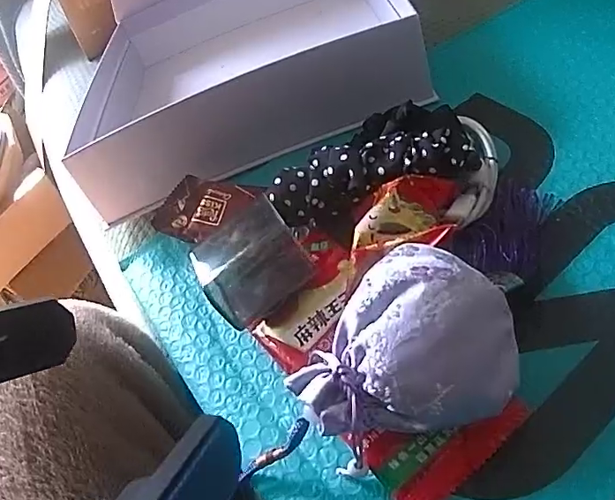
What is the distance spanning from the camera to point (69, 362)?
9.20 inches

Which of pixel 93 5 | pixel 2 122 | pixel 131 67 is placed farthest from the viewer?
pixel 2 122

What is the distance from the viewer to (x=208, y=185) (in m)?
0.300

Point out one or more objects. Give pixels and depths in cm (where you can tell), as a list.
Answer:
- white gift box (250, 68)
- dark clear case (254, 267)
- polka-dot scrunchie (373, 165): 24.2 cm
- lilac drawstring pouch (422, 351): 16.5 cm

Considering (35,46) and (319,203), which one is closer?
(319,203)

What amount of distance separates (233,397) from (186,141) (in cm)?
15.1

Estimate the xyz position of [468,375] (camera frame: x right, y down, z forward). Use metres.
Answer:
(0.050, 0.040, 0.163)

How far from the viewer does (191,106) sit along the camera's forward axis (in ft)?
0.959

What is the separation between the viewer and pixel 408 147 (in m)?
0.236

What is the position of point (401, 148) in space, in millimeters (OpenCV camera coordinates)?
(41, -45, 236)

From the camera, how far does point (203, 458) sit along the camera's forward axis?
100mm

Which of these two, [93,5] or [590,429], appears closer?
[590,429]

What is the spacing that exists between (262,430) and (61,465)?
9.3cm

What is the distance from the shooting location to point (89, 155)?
301 millimetres

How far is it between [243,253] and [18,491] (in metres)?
0.151

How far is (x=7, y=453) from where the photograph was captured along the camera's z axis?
20.8 cm

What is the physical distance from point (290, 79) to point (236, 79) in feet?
0.098

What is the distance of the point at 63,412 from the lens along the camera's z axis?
217 millimetres
